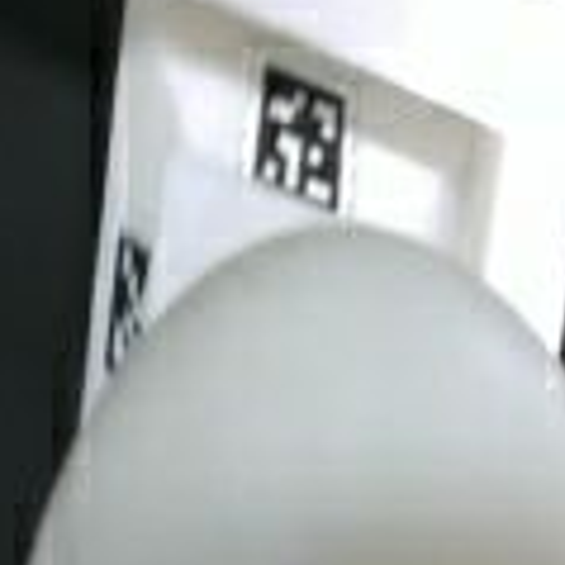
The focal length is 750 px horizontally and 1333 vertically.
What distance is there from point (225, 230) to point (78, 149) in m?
0.072

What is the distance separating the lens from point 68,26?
0.185m

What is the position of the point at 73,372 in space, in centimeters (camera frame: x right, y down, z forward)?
(-5.4, 1.3, 19.4)

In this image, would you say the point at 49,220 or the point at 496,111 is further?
the point at 49,220

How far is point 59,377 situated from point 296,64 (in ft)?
0.250

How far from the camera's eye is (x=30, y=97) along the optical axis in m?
0.186

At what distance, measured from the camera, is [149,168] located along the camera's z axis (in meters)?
0.176

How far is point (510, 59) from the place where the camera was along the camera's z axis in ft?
0.541

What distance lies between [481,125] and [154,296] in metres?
0.082

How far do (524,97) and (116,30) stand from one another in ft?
0.318

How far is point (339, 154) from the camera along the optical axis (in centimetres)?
17.8

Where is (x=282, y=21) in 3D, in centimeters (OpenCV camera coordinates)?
(0.0, -3.1, 16.0)

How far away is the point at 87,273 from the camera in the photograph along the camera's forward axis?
192 mm

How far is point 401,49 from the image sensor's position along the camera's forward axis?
0.534ft

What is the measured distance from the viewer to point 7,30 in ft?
0.604

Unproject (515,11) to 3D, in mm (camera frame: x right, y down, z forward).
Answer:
(50, -33, 164)

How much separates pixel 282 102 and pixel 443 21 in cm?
3.8

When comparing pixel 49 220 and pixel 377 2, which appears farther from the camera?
pixel 49 220

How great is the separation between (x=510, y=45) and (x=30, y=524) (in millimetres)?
137

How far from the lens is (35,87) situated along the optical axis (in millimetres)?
186
